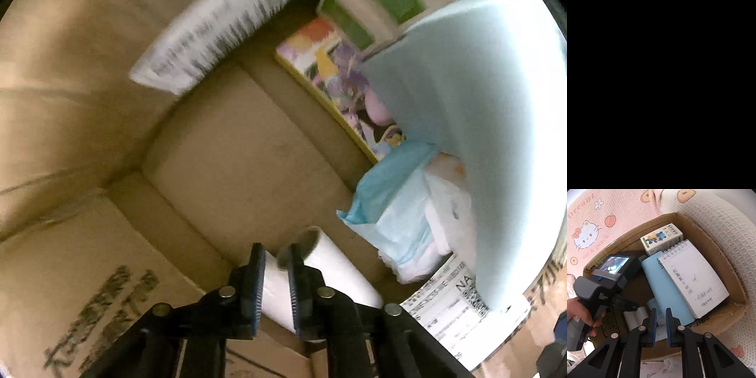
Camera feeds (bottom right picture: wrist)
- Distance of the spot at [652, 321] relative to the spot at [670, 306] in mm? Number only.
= 70
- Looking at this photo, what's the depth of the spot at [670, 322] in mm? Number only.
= 87
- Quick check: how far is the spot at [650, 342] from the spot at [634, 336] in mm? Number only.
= 14
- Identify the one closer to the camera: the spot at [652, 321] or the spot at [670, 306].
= spot at [652, 321]
